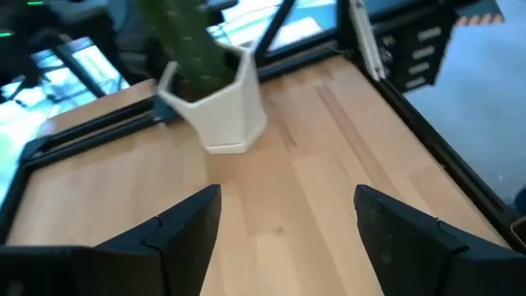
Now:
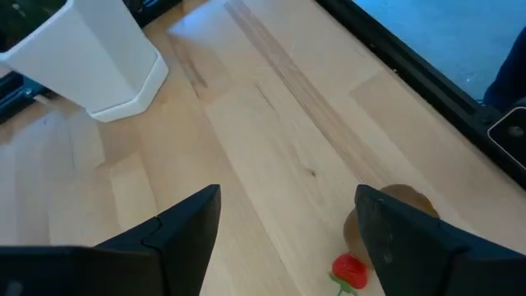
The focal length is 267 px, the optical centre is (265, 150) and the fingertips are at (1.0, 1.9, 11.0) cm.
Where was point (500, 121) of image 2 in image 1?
[521, 220]
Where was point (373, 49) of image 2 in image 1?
[427, 146]
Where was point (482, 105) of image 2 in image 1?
[511, 207]
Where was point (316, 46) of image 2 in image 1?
[384, 135]
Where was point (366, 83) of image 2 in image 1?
[420, 171]
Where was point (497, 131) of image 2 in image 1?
[518, 228]
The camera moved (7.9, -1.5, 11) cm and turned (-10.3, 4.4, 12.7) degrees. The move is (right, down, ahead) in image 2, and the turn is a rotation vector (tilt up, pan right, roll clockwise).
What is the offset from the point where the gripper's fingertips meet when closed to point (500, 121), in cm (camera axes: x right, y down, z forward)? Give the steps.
Same point in image 1: (521, 220)
Lens distortion: small, but the shift is too small to rely on once the turn is undone
Depth ≈ 18.9 cm
Right of the camera ≈ 16.9 cm
Down from the camera ≈ -2.1 cm
From the fingertips = (right, down, depth) − fingertips = (16.9, -2.1, 18.9) − (1.0, 1.9, 11.0) = (15.9, -4.0, 7.9) cm
If I closed now, would that point be between the fingertips? no
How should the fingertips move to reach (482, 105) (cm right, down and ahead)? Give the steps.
Same point in image 1: (511, 207)
Lens distortion: small
Without the rotation = (511, 207) rotated by (10.3, -4.4, -12.7) degrees = (476, 107)
Shift in x = 476 − 482 = -6 px, too small to triangulate
Depth ≈ 21.7 cm
Right of the camera ≈ 18.0 cm
Down from the camera ≈ -3.7 cm
From the fingertips = (right, down, depth) − fingertips = (18.0, -3.7, 21.7) − (1.0, 1.9, 11.0) = (17.0, -5.6, 10.7) cm
If I closed now, would that point be between the fingertips? no
